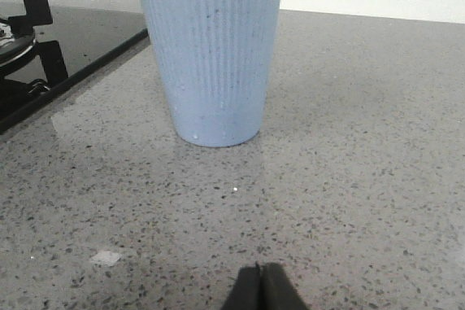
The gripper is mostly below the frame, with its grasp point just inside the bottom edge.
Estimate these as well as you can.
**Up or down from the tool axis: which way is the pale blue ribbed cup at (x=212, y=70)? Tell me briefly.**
Move the gripper up.

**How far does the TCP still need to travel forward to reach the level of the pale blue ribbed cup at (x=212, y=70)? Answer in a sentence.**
The approach depth from the fingertips to the pale blue ribbed cup at (x=212, y=70) is about 11.9 centimetres.

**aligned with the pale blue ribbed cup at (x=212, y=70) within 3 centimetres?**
no

